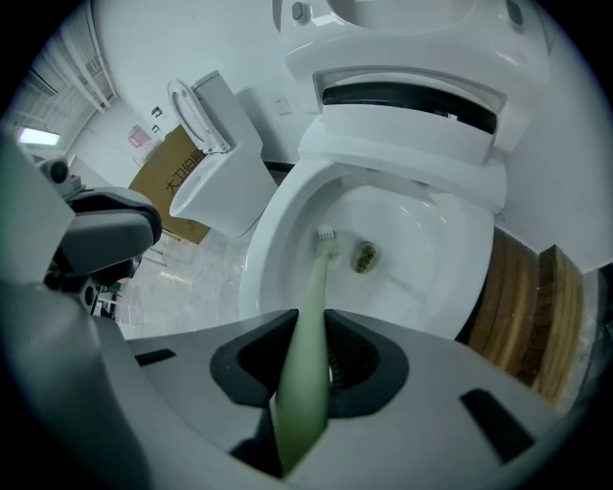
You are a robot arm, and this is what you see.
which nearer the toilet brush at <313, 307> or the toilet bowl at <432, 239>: the toilet brush
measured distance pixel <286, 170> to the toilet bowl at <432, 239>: 0.967m
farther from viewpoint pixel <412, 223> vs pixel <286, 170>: pixel <286, 170>
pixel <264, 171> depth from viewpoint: 0.774m
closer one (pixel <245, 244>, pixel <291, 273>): pixel <291, 273>
